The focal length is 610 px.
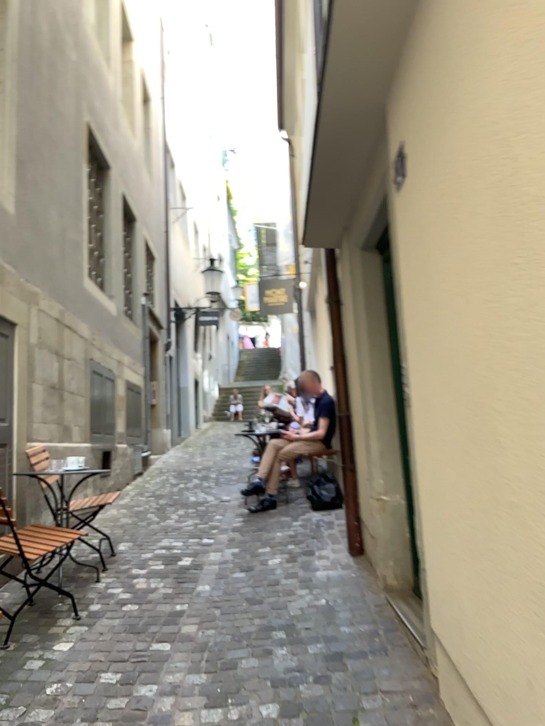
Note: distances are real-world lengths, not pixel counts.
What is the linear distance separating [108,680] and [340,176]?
272 centimetres

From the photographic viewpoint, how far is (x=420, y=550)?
100 inches

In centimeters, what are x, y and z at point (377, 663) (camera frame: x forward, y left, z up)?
(267, -45, -132)

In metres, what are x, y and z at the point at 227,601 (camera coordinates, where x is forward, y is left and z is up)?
(3.55, 0.27, -1.40)

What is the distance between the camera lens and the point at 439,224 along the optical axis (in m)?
1.94

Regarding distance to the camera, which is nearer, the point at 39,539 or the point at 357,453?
the point at 39,539

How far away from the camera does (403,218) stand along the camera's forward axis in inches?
97.9

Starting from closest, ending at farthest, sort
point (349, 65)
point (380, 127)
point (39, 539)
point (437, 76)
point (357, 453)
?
point (437, 76), point (349, 65), point (380, 127), point (39, 539), point (357, 453)

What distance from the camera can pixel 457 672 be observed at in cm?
205

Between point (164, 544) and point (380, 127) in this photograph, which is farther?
point (164, 544)

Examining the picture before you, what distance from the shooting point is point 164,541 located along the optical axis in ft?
16.2

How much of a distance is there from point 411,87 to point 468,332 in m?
1.03

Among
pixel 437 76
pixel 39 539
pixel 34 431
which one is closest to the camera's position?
pixel 437 76

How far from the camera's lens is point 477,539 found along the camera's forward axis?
1729 mm

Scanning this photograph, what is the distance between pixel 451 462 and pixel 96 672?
1.90 meters

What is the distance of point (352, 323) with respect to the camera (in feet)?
13.2

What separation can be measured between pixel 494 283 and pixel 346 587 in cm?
267

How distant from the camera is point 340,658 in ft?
9.00

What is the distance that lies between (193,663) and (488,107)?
2545 mm

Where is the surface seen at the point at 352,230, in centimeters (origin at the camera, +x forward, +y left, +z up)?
(411, -53, 88)

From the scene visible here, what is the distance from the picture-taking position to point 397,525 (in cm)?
344

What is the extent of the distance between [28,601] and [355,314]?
262 centimetres

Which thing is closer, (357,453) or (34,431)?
(357,453)
